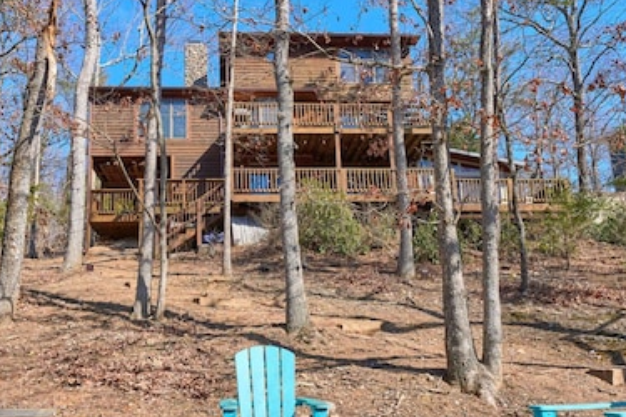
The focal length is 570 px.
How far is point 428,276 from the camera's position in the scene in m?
13.2

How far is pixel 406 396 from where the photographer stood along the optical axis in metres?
5.91

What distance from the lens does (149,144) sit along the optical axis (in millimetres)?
9498

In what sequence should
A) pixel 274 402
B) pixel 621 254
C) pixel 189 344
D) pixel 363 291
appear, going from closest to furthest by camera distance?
1. pixel 274 402
2. pixel 189 344
3. pixel 363 291
4. pixel 621 254

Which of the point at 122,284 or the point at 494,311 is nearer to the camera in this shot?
the point at 494,311

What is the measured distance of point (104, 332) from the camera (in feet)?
25.2

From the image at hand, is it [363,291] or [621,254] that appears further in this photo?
[621,254]

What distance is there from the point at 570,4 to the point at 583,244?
688 cm

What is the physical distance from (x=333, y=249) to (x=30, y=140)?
8342mm

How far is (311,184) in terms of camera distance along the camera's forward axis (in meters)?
15.6

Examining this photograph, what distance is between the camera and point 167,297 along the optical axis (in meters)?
10.4

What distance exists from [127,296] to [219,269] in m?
3.48

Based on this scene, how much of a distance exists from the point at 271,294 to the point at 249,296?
1.45 ft

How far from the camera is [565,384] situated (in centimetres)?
674

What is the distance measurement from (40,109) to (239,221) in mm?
9579

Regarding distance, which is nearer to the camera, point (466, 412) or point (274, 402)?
point (274, 402)

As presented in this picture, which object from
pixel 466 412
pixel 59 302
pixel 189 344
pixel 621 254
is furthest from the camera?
pixel 621 254

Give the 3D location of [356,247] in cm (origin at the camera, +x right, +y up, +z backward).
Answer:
(110, -104, -1469)

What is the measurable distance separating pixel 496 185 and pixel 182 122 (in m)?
15.7

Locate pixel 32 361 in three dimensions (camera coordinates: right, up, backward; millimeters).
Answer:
(-3325, -1809, -6428)

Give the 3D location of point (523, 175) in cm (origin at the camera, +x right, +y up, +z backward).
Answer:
(607, 90, -1702)

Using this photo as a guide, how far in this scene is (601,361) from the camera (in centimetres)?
778

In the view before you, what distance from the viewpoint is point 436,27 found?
7127 millimetres
